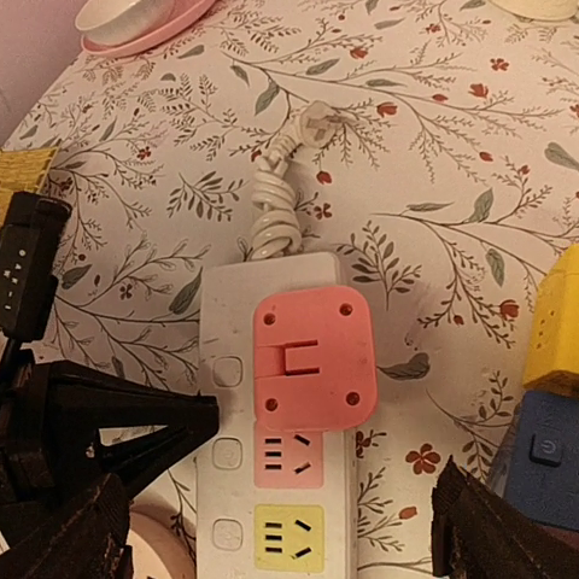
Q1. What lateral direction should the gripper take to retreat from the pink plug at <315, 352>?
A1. left

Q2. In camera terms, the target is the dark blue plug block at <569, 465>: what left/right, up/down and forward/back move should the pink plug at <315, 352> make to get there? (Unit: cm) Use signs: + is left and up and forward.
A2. [-9, -4, -7]

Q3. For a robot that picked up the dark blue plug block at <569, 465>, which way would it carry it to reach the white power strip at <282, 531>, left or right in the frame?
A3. left

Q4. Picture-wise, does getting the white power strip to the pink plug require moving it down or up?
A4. up

